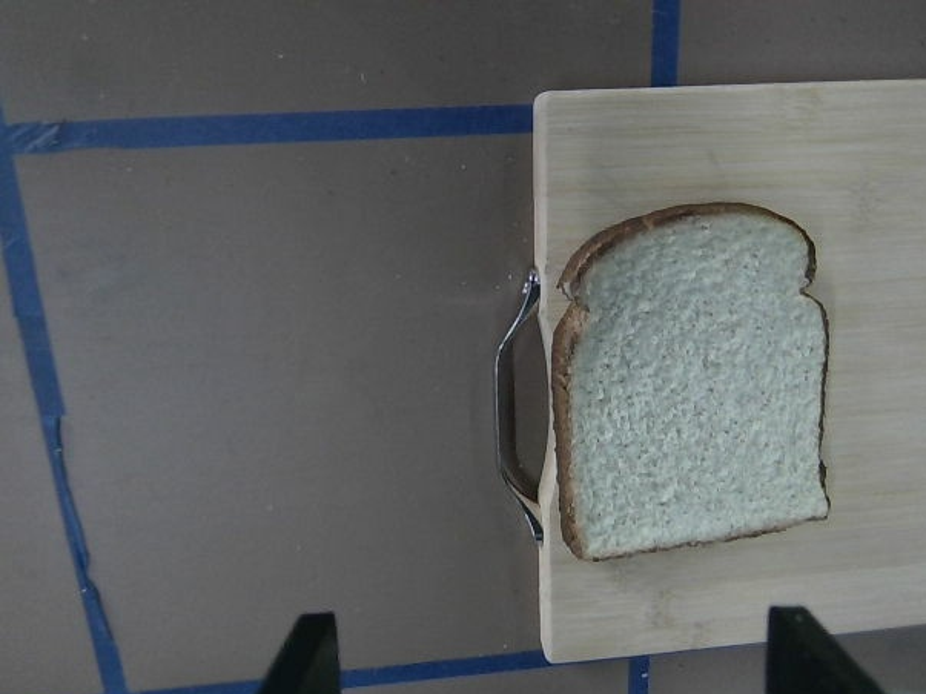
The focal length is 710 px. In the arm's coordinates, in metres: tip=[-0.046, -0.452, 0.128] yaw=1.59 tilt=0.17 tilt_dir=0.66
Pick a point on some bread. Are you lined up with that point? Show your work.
Bread: at (691, 338)
Going straight down, the gripper lands at: (487, 426)
Error right in the image ≈ 0.074 m
Error up in the image ≈ 0.040 m
Image right, in the arm's axes = (cos(yaw), sin(yaw)) = (cos(1.59), sin(1.59)) = (-0.019, 1.000)
Image up, in the arm's axes = (-sin(yaw), cos(yaw)) = (-1.000, -0.019)
Move = error right * image right + error up * image up = 0.074 * (-0.019, 1.000) + 0.040 * (-1.000, -0.019) = (-0.041, 0.073) m
Target = tip + move = (-0.046, -0.452) + (-0.041, 0.073) = (-0.087, -0.379) m
Length of the move = sqrt((-0.041)^2 + 0.073^2) = 0.084 m
Lined up (within 0.02 m)? 0.084 >= 0.02, so no
